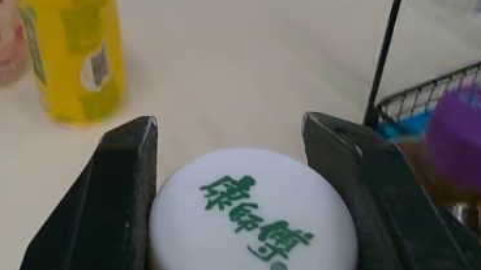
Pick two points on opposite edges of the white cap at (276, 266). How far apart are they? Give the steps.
True size ≈ 2.8 cm
Opposite edges: (151, 266), (355, 266)
Apparent size = 355 − 151 = 204 px
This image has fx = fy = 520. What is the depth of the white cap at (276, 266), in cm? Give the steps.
Distance = focal length × true size ÷ apparent size = 520 × 2.8 ÷ 204 = 7.1 cm
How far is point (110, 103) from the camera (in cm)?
36.6
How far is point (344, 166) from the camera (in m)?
0.081
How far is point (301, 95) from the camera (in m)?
0.392
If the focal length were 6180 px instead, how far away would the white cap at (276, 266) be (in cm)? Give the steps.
Distance = focal length × true size ÷ apparent size = 6180 × 2.8 ÷ 204 = 84.8 cm
